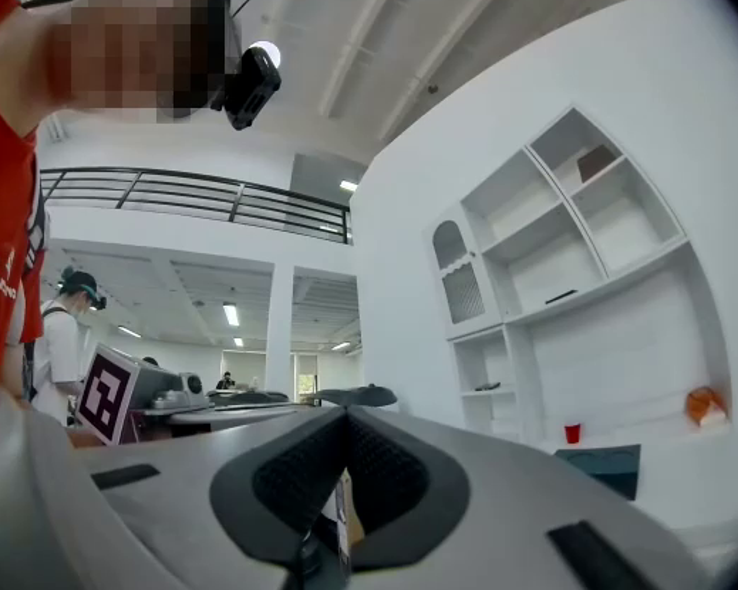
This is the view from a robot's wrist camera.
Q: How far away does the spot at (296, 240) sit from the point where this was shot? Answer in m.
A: 2.25 m
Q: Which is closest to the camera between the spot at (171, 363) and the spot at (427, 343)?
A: the spot at (427, 343)
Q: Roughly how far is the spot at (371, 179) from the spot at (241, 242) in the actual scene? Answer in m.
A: 1.69 m
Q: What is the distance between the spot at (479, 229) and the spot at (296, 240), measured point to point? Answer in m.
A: 1.89 m
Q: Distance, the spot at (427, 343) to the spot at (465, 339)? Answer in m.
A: 0.53 m
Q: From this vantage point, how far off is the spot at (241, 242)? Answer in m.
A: 1.95 m
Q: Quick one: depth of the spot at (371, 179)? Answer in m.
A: 2.46 m
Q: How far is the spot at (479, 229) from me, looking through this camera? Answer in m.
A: 0.93 m
